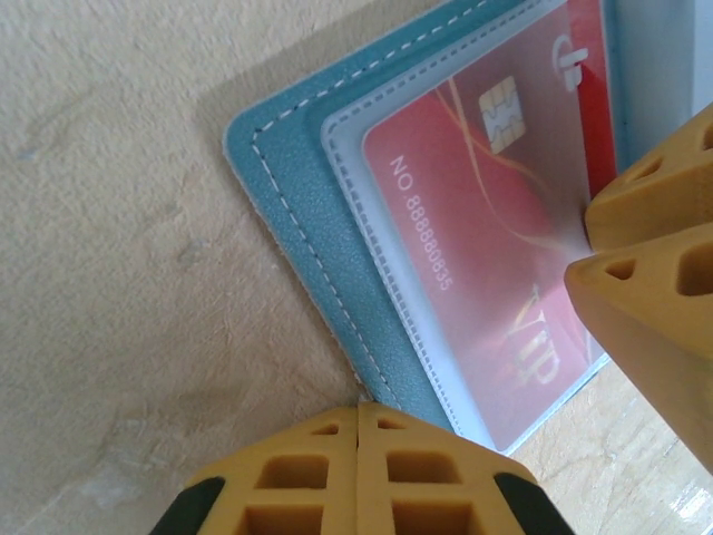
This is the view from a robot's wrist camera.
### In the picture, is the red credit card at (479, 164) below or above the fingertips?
above

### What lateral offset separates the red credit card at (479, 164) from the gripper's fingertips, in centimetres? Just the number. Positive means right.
2.2

